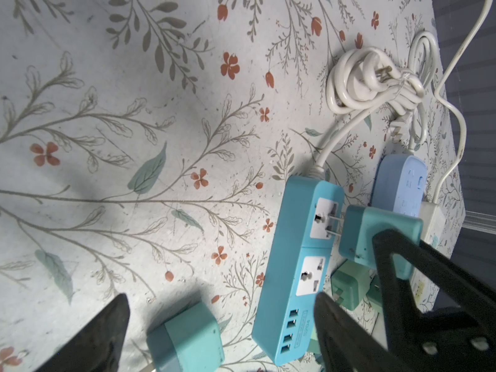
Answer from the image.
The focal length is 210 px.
Could you estimate how far the teal power strip at (294, 273) is from the camera? Use a full sentence.
The camera sees the teal power strip at (294, 273) at a depth of 18.2 centimetres.

The teal power strip at (294, 273) sideways from the fingers: how far? Use a full sentence.
I need to move sideways to line up with the teal power strip at (294, 273), and the move is 6.5 centimetres to the right.

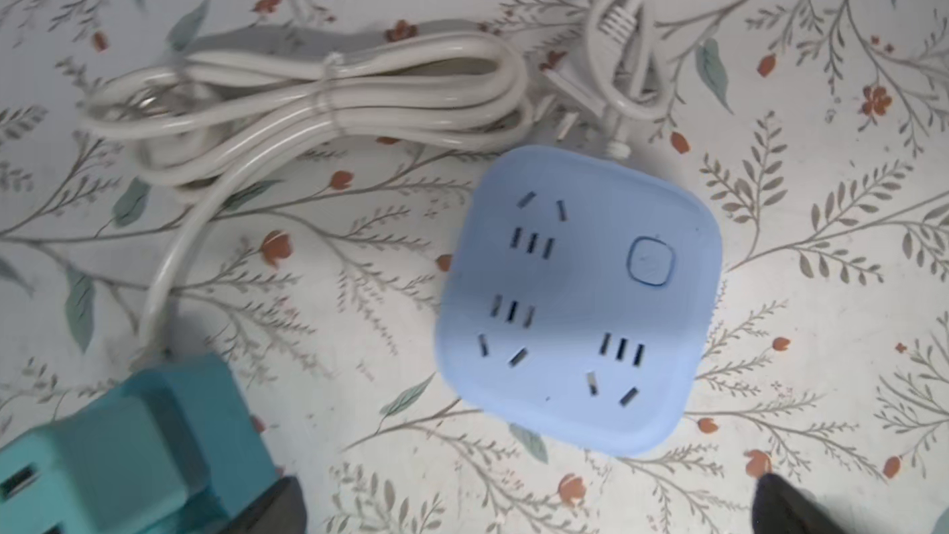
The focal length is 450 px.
Could you estimate how far the light blue socket cube is from the camera? Use a full sentence.
The camera sees the light blue socket cube at a depth of 16.9 centimetres.

The light blue socket cube sideways from the fingers: how far? Use a full sentence.
I need to move sideways to line up with the light blue socket cube, and the move is 2.1 centimetres to the right.

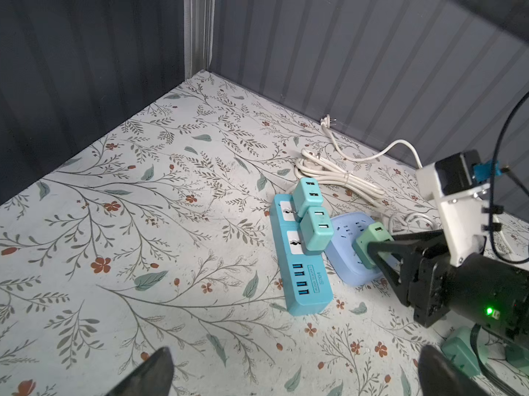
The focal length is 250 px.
Could you estimate how far the green plug at (369, 235) is from the camera? Use a full sentence.
The camera sees the green plug at (369, 235) at a depth of 32.0 centimetres.

The green plug at (369, 235) sideways from the fingers: how far? Use a full sentence.
I need to move sideways to line up with the green plug at (369, 235), and the move is 9.9 centimetres to the right.

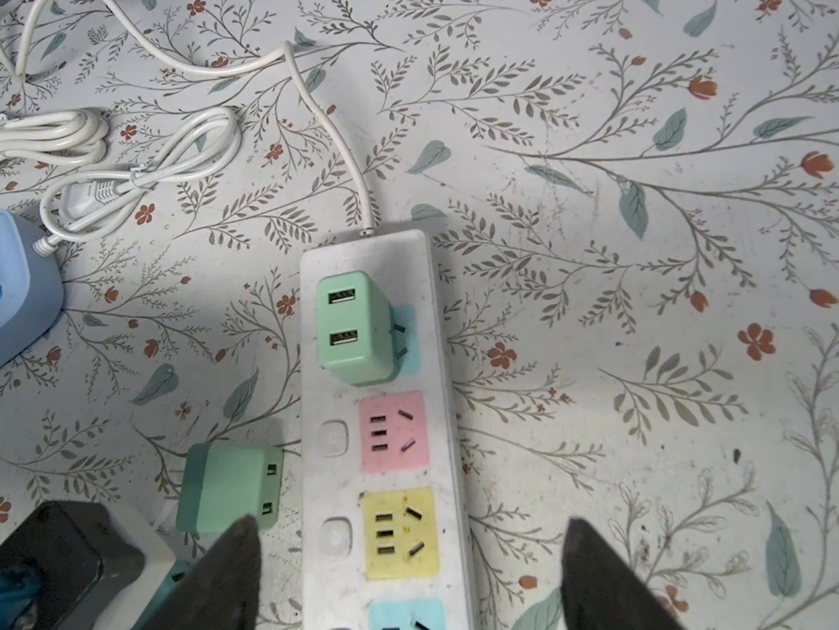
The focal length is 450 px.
Could you estimate how far the mint-green adapter at (348, 330) is from the camera? Use a full sentence.
The camera sees the mint-green adapter at (348, 330) at a depth of 19.6 centimetres.

The mint-green adapter at (348, 330) sideways from the fingers: how far? Use a full sentence.
I need to move sideways to line up with the mint-green adapter at (348, 330), and the move is 2.5 centimetres to the left.

